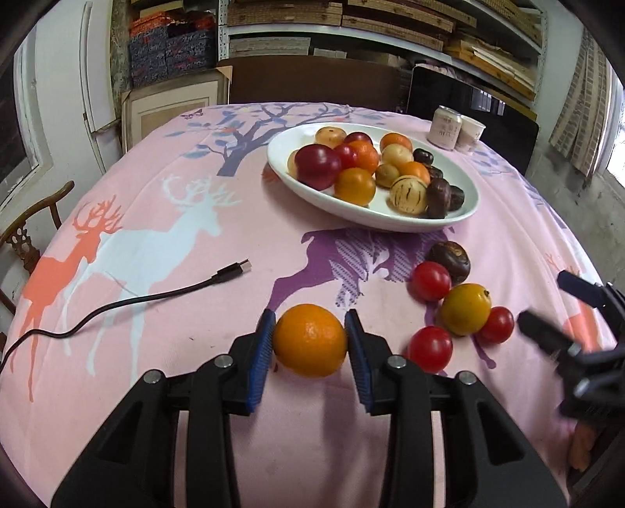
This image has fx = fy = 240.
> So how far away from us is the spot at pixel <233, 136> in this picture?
351 millimetres
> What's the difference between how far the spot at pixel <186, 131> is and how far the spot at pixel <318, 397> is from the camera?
258 millimetres
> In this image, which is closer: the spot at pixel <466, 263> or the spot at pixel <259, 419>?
The spot at pixel <259, 419>
